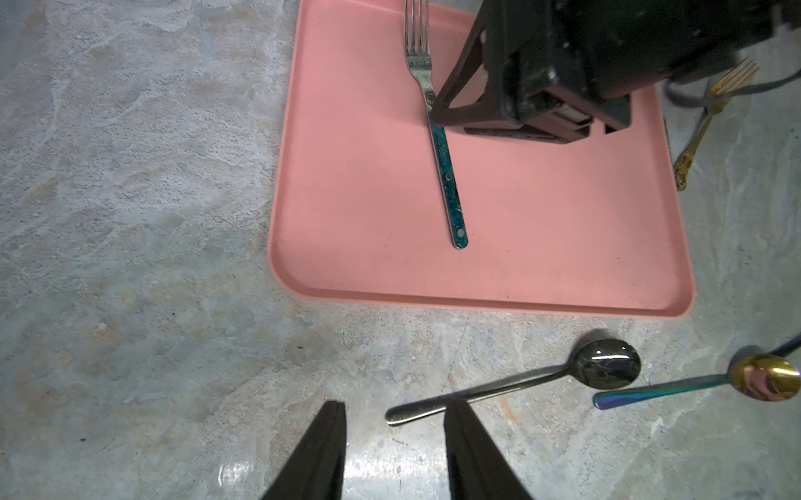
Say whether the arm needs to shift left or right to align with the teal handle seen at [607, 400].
Right
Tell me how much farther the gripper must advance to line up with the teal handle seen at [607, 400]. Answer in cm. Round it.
Roughly 9 cm
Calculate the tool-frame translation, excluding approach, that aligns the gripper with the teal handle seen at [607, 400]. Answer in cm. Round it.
Right: 18 cm; down: 12 cm
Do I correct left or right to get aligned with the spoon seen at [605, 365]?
Right
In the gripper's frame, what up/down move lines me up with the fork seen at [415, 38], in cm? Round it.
Up: 14 cm
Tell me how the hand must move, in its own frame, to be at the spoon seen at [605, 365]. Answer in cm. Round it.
Right: 16 cm; down: 9 cm; forward: 10 cm
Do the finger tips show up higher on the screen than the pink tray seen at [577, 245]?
No
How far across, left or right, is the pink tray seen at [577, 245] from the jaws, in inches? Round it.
Right: 6 in
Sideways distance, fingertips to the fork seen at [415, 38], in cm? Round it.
Right: 2 cm
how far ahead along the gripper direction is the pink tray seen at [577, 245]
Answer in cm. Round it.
Roughly 17 cm
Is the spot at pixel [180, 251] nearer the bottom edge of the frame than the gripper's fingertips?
No
